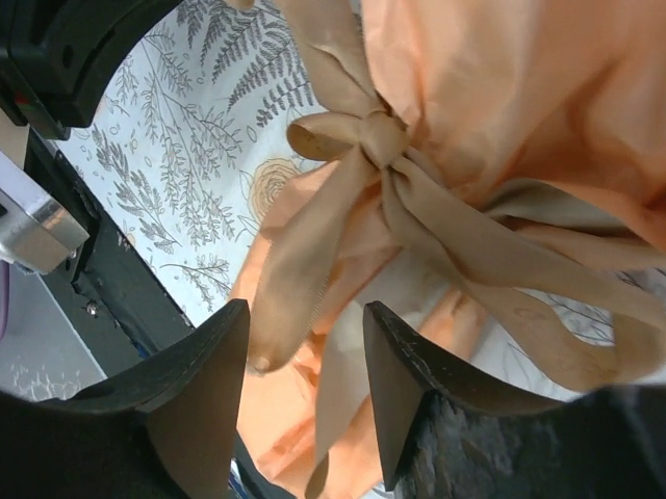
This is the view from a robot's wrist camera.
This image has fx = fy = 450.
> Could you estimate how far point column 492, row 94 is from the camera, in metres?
It's about 0.117 metres away.
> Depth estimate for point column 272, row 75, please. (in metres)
0.215 metres or so.
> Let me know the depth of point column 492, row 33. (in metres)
The depth is 0.110 metres.
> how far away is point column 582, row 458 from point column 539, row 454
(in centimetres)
approx 0.7 centimetres
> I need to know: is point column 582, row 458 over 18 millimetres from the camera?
yes
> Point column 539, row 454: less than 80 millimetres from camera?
yes
